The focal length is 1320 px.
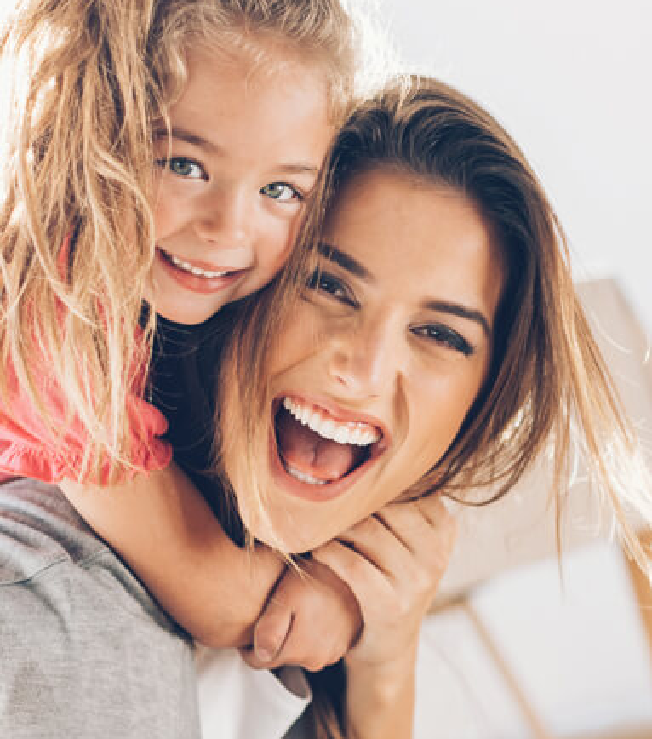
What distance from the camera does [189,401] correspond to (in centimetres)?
96

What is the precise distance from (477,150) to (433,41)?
51.5 inches

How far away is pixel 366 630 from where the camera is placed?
0.96m

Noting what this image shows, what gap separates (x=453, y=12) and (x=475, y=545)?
1212 millimetres

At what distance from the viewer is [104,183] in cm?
84

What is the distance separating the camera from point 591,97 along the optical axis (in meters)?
2.32

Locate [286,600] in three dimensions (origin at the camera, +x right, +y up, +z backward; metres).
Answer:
(-0.03, -0.16, -0.93)

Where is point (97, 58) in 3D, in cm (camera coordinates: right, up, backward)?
(-14, 20, -84)

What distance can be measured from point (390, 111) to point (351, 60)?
0.05 metres

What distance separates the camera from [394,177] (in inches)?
36.8

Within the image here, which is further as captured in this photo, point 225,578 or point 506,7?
point 506,7

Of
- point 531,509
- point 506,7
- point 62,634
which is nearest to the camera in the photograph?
point 62,634

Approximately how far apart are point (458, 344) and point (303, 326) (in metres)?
0.11

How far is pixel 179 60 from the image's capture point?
0.88 metres

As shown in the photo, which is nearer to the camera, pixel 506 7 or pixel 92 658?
pixel 92 658

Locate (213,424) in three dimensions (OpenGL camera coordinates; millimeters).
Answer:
(-80, -40, -942)

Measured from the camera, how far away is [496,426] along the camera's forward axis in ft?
3.24

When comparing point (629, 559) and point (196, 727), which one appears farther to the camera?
point (629, 559)

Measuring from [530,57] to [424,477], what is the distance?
1.45 m

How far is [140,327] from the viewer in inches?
37.0

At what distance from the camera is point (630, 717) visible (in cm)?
235

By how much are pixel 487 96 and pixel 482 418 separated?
1.42 metres

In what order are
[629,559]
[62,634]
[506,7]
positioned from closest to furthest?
[62,634] < [629,559] < [506,7]
